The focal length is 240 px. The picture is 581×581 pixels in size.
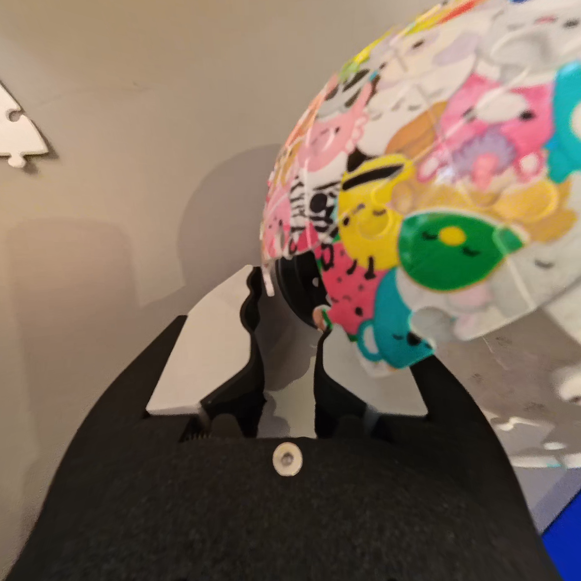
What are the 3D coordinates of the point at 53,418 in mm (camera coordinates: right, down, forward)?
(-119, 64, 123)

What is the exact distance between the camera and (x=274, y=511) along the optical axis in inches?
1.67

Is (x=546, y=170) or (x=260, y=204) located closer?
(x=546, y=170)

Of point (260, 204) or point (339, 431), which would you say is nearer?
point (339, 431)

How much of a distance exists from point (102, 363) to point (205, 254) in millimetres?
78

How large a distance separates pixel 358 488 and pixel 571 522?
332mm

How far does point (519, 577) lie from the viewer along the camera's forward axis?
37mm

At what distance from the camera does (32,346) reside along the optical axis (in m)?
0.119

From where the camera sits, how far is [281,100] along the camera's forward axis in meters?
0.144

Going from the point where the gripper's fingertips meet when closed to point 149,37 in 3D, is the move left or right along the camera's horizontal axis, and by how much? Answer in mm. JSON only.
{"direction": "left", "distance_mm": 72}

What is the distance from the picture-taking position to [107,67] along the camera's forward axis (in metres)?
0.122

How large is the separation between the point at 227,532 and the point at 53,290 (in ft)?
0.459

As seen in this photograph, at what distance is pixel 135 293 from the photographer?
13.0 cm

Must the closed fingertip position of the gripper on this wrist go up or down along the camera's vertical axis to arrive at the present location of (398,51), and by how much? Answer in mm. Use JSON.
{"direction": "up", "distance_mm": 33}

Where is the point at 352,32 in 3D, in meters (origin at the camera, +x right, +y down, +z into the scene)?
(0.039, -0.161, 0.152)

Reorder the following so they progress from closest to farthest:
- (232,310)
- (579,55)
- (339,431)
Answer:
1. (579,55)
2. (339,431)
3. (232,310)

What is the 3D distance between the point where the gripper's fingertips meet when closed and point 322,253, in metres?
0.093

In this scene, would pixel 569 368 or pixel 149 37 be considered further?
pixel 149 37

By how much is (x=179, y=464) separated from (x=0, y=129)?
0.545 feet

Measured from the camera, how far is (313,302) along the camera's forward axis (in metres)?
0.134

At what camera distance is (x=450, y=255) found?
36 mm

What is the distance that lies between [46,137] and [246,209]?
98 millimetres

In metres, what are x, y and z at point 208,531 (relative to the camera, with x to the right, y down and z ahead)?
(-0.013, 0.040, 0.040)

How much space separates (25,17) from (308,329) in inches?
8.13

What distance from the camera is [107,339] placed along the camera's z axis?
128mm

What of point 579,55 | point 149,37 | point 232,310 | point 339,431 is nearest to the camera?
point 579,55

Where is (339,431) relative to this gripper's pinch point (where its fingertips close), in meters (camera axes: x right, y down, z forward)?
(0.012, 0.044, -0.085)
